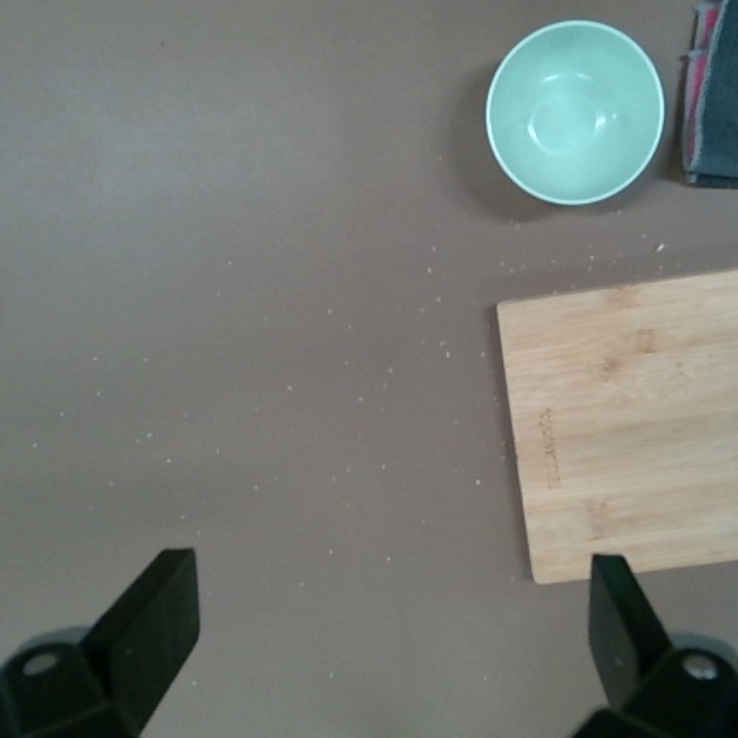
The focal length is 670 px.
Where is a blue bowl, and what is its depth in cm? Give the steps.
Pixel: (575, 107)
Endpoints: (575, 21), (575, 204)
Size in the image = 204 - 21 = 183 px
True size ≈ 12.0 cm
Depth = focal length × true size / size in the image = 670 × 12.0 / 183 = 43.9 cm
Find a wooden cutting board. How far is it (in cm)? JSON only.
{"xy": [668, 454], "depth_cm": 52.9}
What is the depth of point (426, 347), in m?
0.533
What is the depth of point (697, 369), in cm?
51.7
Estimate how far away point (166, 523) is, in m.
0.567
